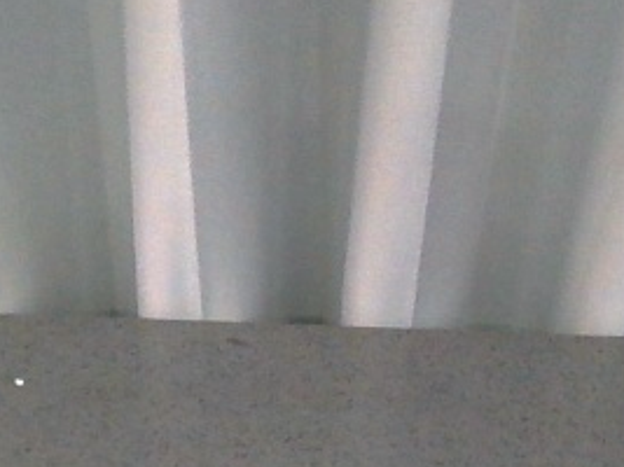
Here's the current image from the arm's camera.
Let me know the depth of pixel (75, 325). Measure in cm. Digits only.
64.9
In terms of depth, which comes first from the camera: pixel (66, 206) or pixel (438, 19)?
pixel (438, 19)
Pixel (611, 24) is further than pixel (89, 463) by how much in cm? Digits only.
9.4
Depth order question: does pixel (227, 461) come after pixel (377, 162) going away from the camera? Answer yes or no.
No
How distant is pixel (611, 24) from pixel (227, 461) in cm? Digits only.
36.2
